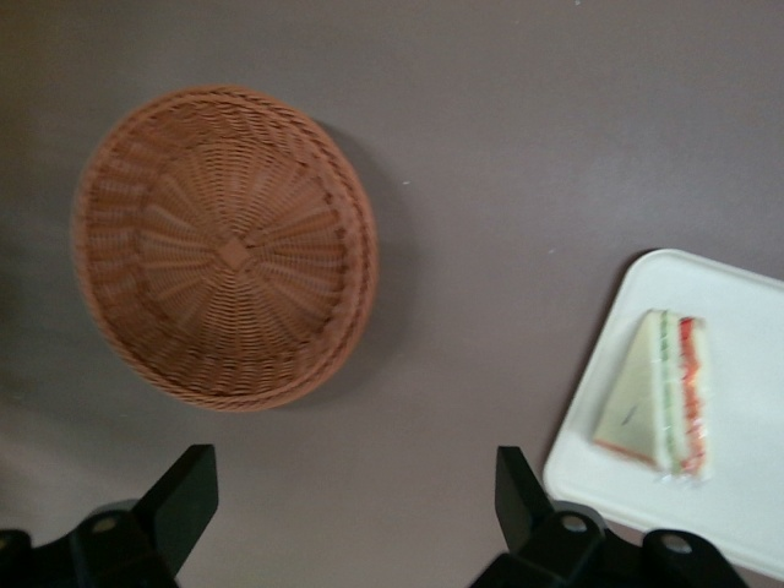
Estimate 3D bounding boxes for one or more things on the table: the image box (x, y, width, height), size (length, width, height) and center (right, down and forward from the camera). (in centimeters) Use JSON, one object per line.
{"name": "brown wicker basket", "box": [74, 86, 303, 324], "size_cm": [28.2, 27.8, 5.8], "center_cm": [-15.0, -3.7, 45.0]}

